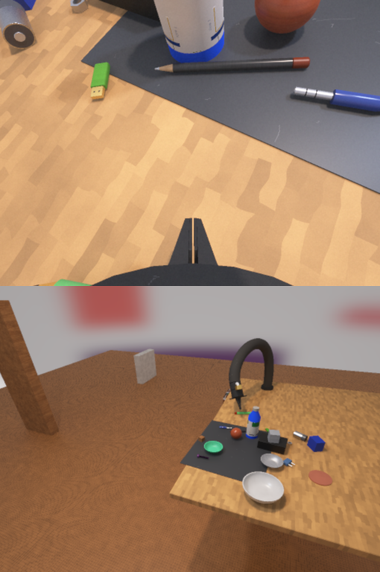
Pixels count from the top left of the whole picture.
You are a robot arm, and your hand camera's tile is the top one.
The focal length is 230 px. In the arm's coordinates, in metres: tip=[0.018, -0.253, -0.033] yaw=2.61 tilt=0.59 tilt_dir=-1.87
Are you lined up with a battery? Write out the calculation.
Battery: at (15, 25)
Going straight down, the gripper lands at: (205, 235)
Error right in the picture: about -0.216 m
Error up in the picture: about 0.226 m
Picture right, in the arm's axes = (cos(yaw), sin(yaw)) = (cos(2.61), sin(2.61)) = (-0.862, 0.507)
Picture up, in the arm's axes = (-sin(yaw), cos(yaw)) = (-0.507, -0.862)
Move = error right * picture right + error up * picture up = -0.216 * (-0.862, 0.507) + 0.226 * (-0.507, -0.862) = (0.072, -0.304) m
New position = tip + move = (0.018, -0.253) + (0.072, -0.304) = (0.090, -0.557) m
Distance to move = sqrt(0.072^2 + (-0.304)^2) = 0.312 m
Lined up (within 0.02 m)? 0.312 >= 0.02, so no
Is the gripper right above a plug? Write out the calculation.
Plug: at (343, 98)
Going straight down, the gripper lands at: (205, 235)
Error right in the picture: about 0.112 m
Error up in the picture: about 0.097 m
Picture right, in the arm's axes = (cos(yaw), sin(yaw)) = (cos(2.61), sin(2.61)) = (-0.862, 0.507)
Picture up, in the arm's axes = (-sin(yaw), cos(yaw)) = (-0.507, -0.862)
Move = error right * picture right + error up * picture up = 0.112 * (-0.862, 0.507) + 0.097 * (-0.507, -0.862) = (-0.146, -0.027) m
New position = tip + move = (0.018, -0.253) + (-0.146, -0.027) = (-0.128, -0.280) m
Distance to move = sqrt((-0.146)^2 + (-0.027)^2) = 0.148 m
Lined up (within 0.02 m)? 0.148 >= 0.02, so no
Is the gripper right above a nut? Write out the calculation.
Nut: at (79, 5)
Going straight down, the gripper lands at: (205, 235)
Error right in the picture: about -0.159 m
Error up in the picture: about 0.276 m
Picture right, in the arm's axes = (cos(yaw), sin(yaw)) = (cos(2.61), sin(2.61)) = (-0.862, 0.507)
Picture up, in the arm's axes = (-sin(yaw), cos(yaw)) = (-0.507, -0.862)
Move = error right * picture right + error up * picture up = -0.159 * (-0.862, 0.507) + 0.276 * (-0.507, -0.862) = (-0.003, -0.319) m
New position = tip + move = (0.018, -0.253) + (-0.003, -0.319) = (0.015, -0.572) m
Distance to move = sqrt((-0.003)^2 + (-0.319)^2) = 0.319 m
Lined up (within 0.02 m)? 0.319 >= 0.02, so no
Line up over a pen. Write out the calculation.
Pen: at (237, 65)
Going straight down, the gripper lands at: (205, 235)
Error right in the picture: about 0.034 m
Error up in the picture: about 0.145 m
Picture right, in the arm's axes = (cos(yaw), sin(yaw)) = (cos(2.61), sin(2.61)) = (-0.862, 0.507)
Picture up, in the arm's axes = (-sin(yaw), cos(yaw)) = (-0.507, -0.862)
Move = error right * picture right + error up * picture up = 0.034 * (-0.862, 0.507) + 0.145 * (-0.507, -0.862) = (-0.103, -0.108) m
New position = tip + move = (0.018, -0.253) + (-0.103, -0.108) = (-0.085, -0.361) m
Distance to move = sqrt((-0.103)^2 + (-0.108)^2) = 0.149 m
Lined up to begin with (within 0.02 m)? 0.149 >= 0.02, so no
